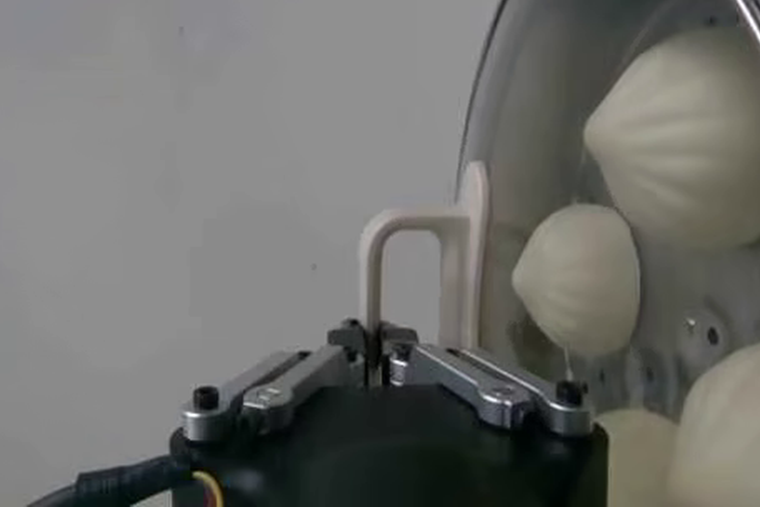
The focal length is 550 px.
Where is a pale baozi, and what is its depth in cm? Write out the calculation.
Pixel: (575, 279)
Opposite edges: (575, 205), (575, 352)
Size in the image = 352 - 205 = 147 px
Actual size: about 7.4 cm
Depth = focal length * actual size / size in the image = 550 * 7.4 / 147 = 27.7 cm
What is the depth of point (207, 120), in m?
0.525
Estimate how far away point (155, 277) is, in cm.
54.9
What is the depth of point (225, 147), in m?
0.530
